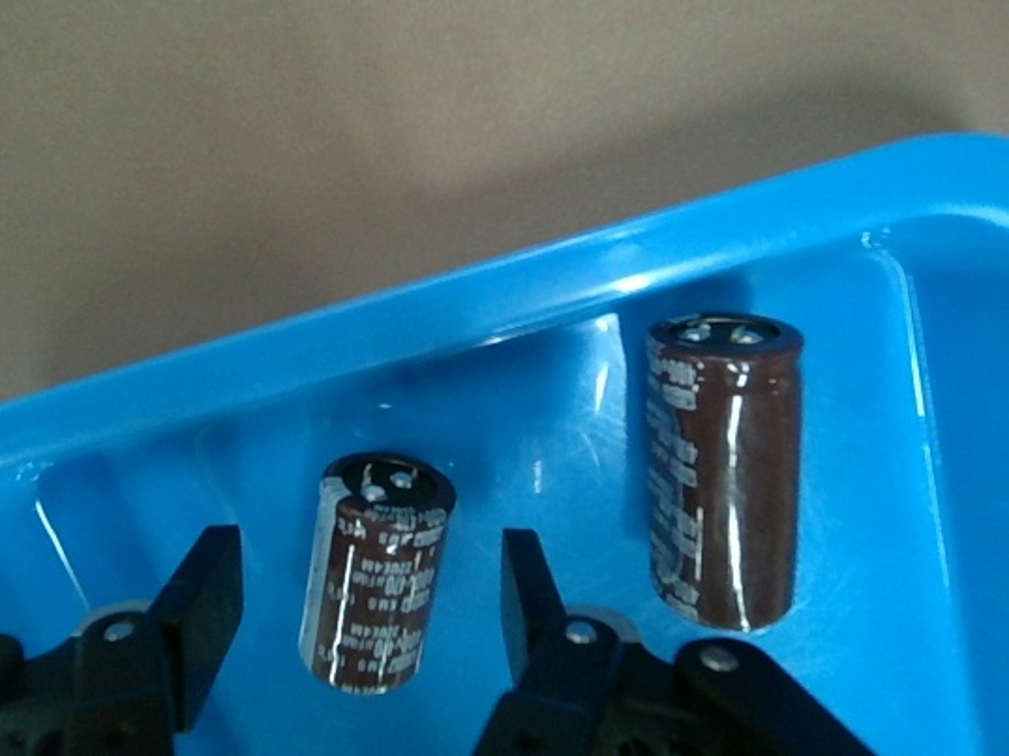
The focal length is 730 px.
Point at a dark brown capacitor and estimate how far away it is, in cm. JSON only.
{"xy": [722, 385], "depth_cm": 14.0}
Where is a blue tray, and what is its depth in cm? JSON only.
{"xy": [47, 507], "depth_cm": 18.4}
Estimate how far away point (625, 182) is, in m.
0.159
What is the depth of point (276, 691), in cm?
20.0
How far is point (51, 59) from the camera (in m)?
0.160
